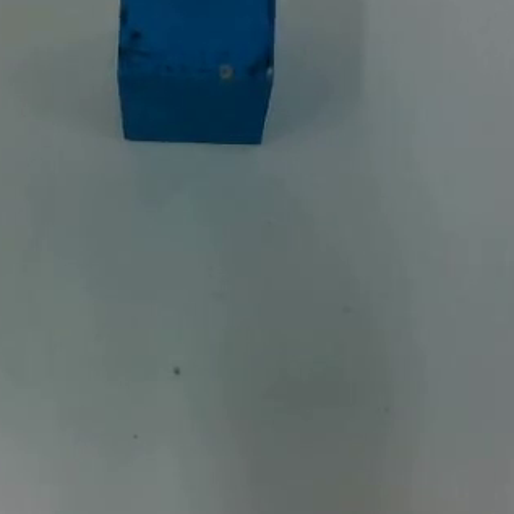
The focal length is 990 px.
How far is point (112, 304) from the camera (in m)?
0.354
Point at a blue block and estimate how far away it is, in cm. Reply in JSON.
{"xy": [195, 38], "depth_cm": 31.8}
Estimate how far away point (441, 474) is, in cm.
34.3
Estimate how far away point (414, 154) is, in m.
0.367
